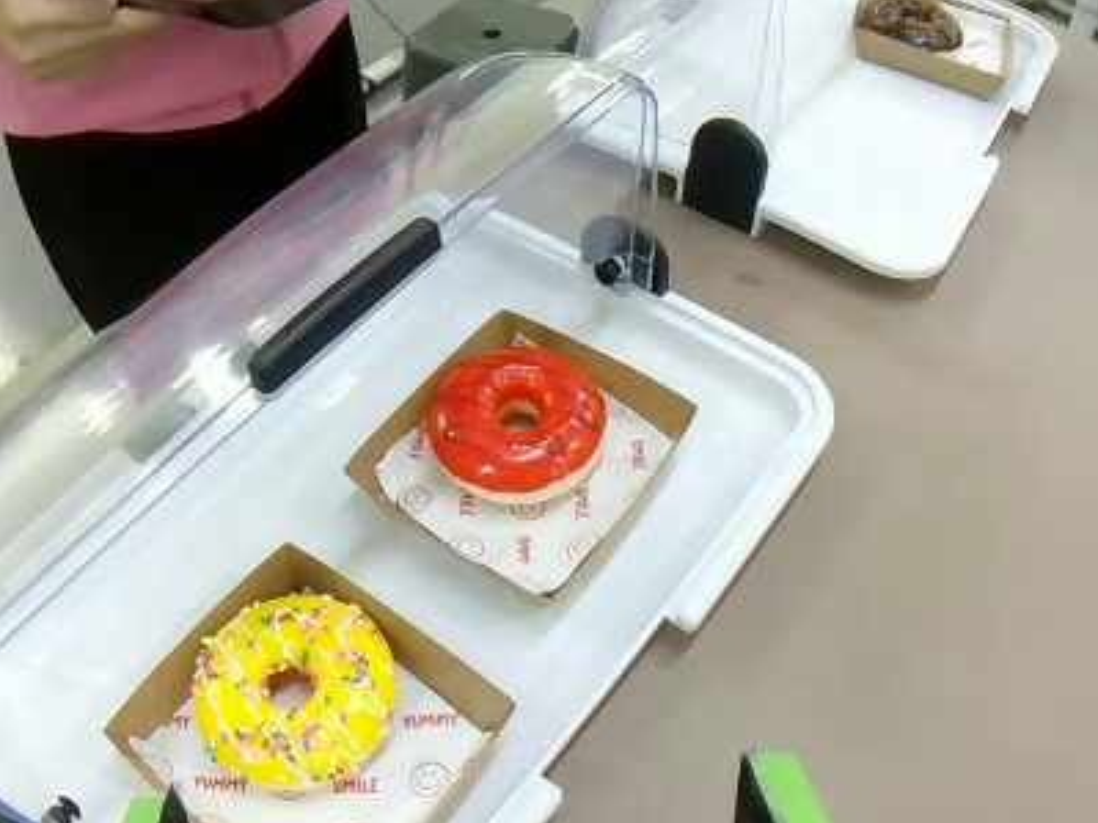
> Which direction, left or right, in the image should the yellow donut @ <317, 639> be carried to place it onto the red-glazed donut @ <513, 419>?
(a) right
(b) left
a
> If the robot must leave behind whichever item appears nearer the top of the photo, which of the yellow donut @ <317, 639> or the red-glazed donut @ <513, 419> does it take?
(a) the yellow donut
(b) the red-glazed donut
a
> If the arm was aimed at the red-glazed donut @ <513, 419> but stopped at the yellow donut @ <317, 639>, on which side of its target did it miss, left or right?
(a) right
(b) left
b
